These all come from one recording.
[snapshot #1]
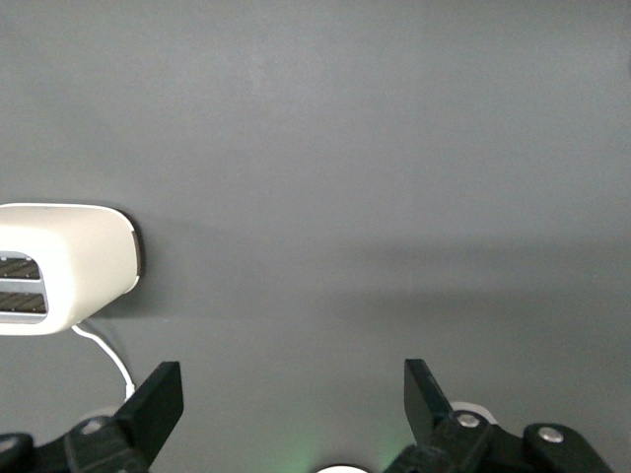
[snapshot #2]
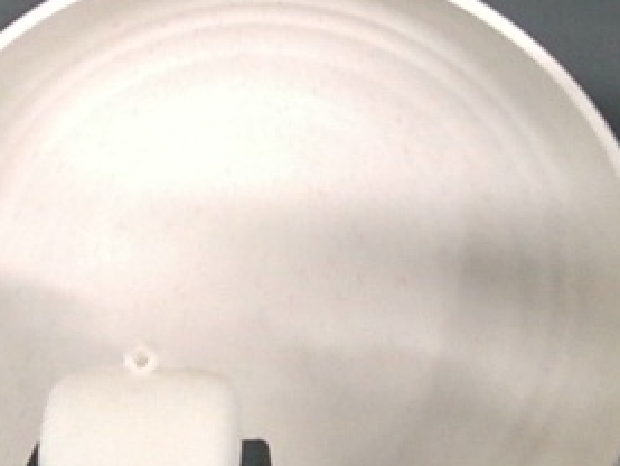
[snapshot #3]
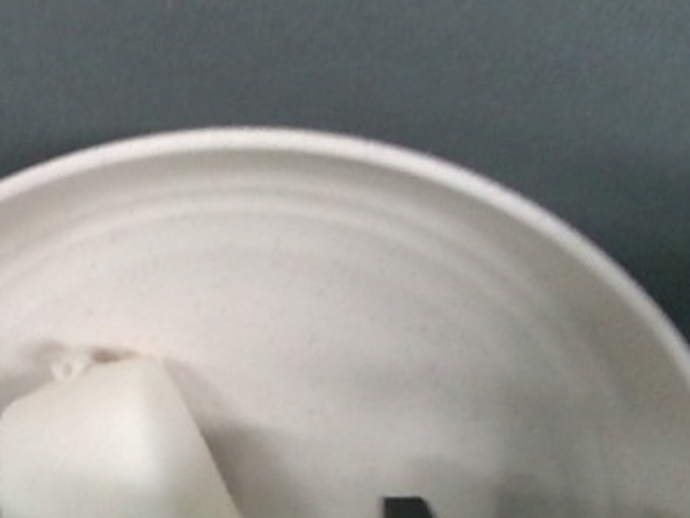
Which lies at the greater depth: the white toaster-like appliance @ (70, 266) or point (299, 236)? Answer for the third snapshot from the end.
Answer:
point (299, 236)
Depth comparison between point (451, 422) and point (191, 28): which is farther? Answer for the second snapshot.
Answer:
point (451, 422)
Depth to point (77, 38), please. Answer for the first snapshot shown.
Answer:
20 in
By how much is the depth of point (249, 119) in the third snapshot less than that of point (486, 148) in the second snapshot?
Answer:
2 in
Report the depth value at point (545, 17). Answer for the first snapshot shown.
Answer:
18 in
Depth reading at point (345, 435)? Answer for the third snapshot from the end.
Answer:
25 in
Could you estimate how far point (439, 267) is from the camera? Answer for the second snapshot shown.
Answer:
10 in
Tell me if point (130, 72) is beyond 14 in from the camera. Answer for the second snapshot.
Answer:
nope
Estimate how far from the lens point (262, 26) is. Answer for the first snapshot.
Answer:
19 in
